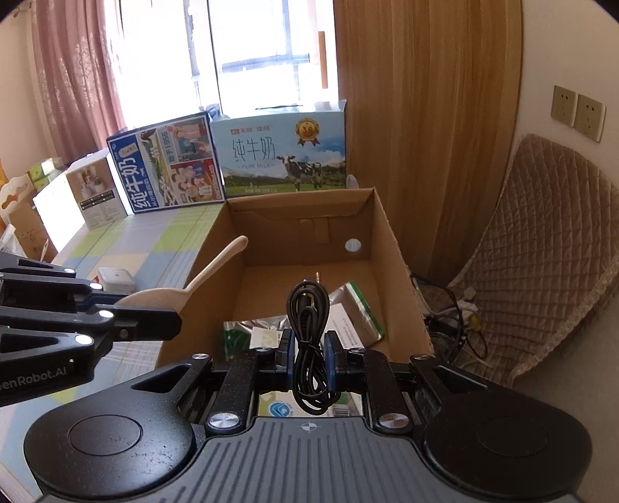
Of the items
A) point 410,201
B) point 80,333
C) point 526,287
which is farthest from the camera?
point 410,201

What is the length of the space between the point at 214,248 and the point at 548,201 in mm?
661

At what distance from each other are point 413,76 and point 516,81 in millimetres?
314

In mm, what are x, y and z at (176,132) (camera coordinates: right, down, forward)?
(-284, -293, 531)

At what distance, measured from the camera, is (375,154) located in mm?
682

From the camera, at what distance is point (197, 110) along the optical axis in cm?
52.8

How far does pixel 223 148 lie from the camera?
22.13 inches

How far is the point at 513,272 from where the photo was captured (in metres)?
0.594

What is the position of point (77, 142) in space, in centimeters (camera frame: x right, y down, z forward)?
(-155.5, -84.6, 135.9)

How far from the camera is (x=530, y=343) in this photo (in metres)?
0.491

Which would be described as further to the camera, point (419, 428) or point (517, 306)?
point (517, 306)

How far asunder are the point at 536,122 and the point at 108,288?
3.295 feet

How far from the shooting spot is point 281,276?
0.456 meters

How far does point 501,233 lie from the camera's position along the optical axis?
25.33 inches

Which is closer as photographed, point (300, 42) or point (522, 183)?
point (522, 183)

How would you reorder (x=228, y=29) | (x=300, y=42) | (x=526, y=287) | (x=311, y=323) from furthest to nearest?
(x=300, y=42) > (x=228, y=29) > (x=526, y=287) > (x=311, y=323)

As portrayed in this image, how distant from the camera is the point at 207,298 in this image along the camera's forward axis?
12.41 inches

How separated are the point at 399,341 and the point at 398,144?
0.551 metres

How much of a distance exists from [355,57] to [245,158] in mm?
343

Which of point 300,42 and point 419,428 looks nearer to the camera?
point 419,428

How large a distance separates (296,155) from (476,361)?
0.657 metres

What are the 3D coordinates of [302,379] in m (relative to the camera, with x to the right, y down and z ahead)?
(-0.002, 0.051, 0.125)

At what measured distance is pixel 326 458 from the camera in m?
0.044
